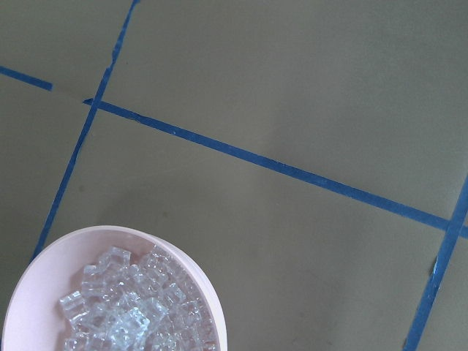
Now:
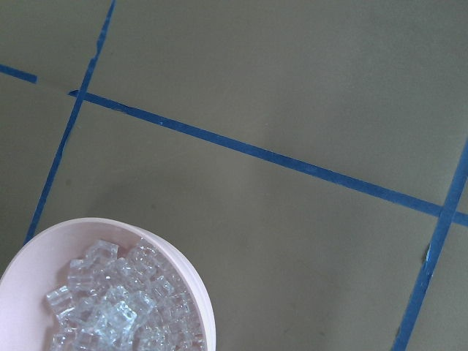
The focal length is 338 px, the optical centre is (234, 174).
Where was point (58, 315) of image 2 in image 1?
[71, 320]
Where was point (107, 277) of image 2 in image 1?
[121, 283]
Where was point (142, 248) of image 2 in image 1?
[155, 255]
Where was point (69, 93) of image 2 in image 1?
[84, 102]
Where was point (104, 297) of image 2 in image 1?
[117, 303]
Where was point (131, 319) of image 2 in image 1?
[145, 325]
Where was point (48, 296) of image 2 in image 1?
[62, 301]
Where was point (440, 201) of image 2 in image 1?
[448, 215]
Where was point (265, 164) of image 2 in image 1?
[275, 175]
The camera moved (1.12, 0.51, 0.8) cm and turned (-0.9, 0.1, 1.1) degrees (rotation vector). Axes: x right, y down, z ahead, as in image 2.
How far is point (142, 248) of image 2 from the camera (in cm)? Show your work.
Same point in image 1: (155, 255)
Lens distortion: small
Corrected for the turn = (155, 255) rotated by (0.9, -0.1, -1.1) degrees = (156, 251)
Disparity in x = 156 - 142 = 14 px
Pixels from centre = 156 - 234 = -78 px
Depth = (focal length * move right - pixels from centre * move ahead) / disparity = (338 * 1.12 - (-78) * 0.8) / 14 = (378.56 - (-62.4)) / 14 = 440.96 / 14 = 31.5 cm
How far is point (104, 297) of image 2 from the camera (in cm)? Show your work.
Same point in image 1: (117, 303)
Lens distortion: small
Corrected for the turn = (117, 303) rotated by (0.9, -0.1, -1.1) degrees = (119, 299)
Disparity in x = 119 - 104 = 15 px
Pixels from centre = 119 - 234 = -115 px
Depth = (focal length * move right - pixels from centre * move ahead) / disparity = (338 * 1.12 - (-115) * 0.8) / 15 = (378.56 - (-92)) / 15 = 470.56 / 15 = 31.4 cm
